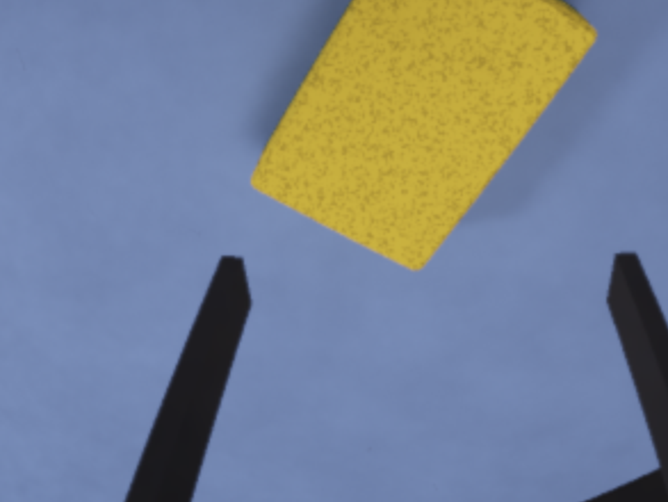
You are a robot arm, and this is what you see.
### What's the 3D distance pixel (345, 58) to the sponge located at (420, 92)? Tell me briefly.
Taking depth into account, pixel (345, 58) and the sponge located at (420, 92) are 2.6cm apart.

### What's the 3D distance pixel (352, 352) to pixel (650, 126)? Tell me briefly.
Taking depth into account, pixel (352, 352) and pixel (650, 126) are 16.6cm apart.

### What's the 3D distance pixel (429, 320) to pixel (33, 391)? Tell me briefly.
Taking depth into account, pixel (429, 320) and pixel (33, 391) are 23.5cm apart.

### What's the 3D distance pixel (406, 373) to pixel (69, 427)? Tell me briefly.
Taking depth into account, pixel (406, 373) and pixel (69, 427) are 21.0cm apart.

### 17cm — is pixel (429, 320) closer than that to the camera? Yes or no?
no

